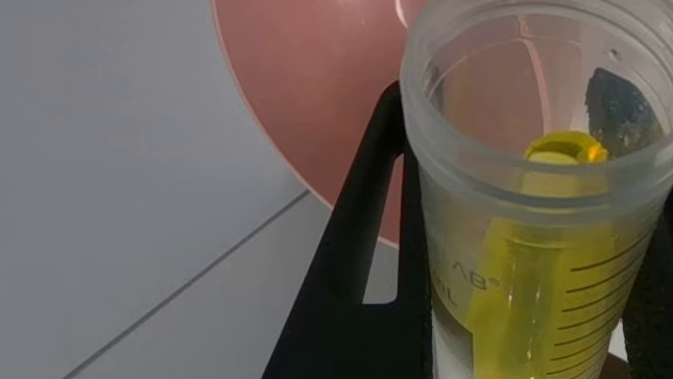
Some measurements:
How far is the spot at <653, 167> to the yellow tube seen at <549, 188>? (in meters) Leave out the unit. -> 0.014
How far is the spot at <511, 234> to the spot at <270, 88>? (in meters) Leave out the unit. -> 0.214
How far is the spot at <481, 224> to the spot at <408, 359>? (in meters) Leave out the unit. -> 0.021
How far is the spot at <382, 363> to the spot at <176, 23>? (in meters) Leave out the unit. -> 0.292
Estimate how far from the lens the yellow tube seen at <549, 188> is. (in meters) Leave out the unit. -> 0.078
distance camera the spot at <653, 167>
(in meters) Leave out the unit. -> 0.078
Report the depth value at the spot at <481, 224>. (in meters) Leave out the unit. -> 0.086
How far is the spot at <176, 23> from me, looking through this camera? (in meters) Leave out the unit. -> 0.336
